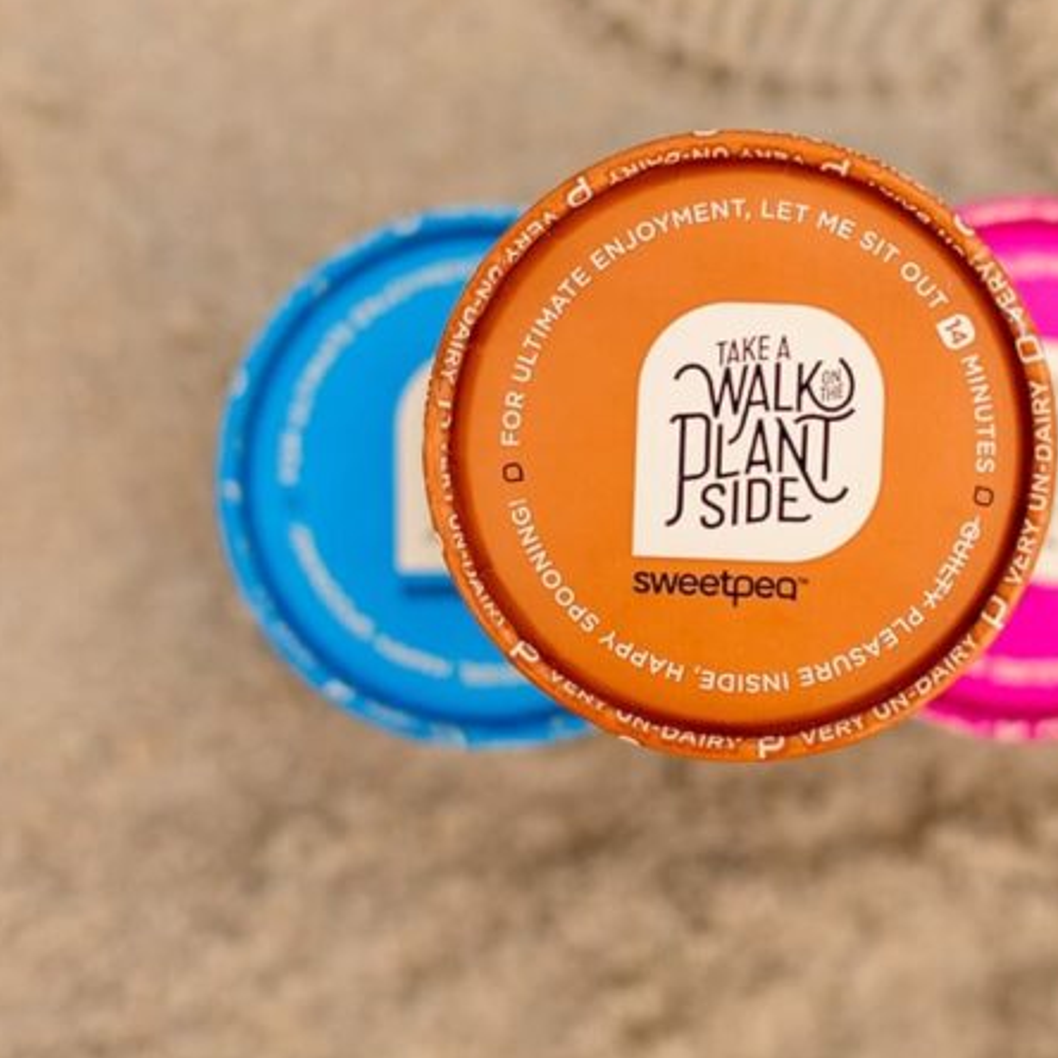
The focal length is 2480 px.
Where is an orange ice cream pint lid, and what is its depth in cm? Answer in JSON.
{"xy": [739, 444], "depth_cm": 37.2}
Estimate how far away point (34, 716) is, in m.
0.491
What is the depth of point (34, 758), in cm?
49.0
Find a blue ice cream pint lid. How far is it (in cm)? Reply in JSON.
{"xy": [368, 492], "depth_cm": 45.4}
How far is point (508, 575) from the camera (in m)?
0.372
